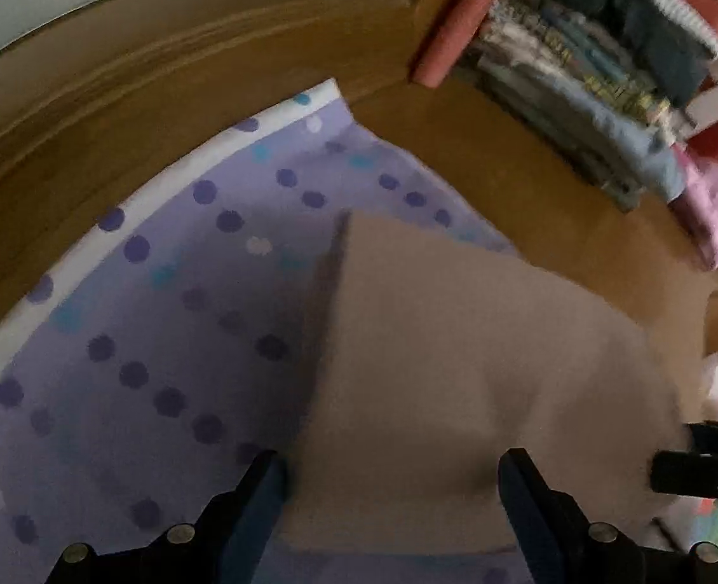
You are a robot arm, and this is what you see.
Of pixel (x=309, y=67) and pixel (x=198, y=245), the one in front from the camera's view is pixel (x=198, y=245).
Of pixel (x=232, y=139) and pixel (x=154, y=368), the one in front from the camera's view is pixel (x=154, y=368).
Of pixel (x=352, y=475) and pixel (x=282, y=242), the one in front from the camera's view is pixel (x=352, y=475).
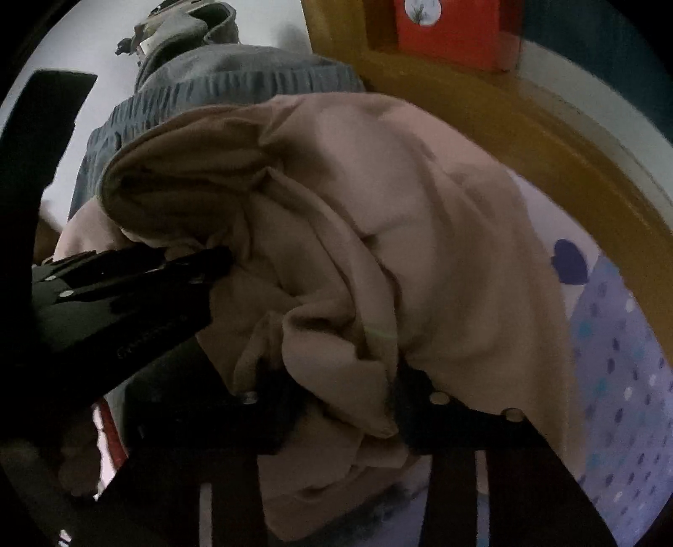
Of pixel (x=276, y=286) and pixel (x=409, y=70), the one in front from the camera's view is pixel (x=276, y=286).
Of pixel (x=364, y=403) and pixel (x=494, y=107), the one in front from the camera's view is pixel (x=364, y=403).
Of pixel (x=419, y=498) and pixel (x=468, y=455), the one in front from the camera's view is pixel (x=468, y=455).
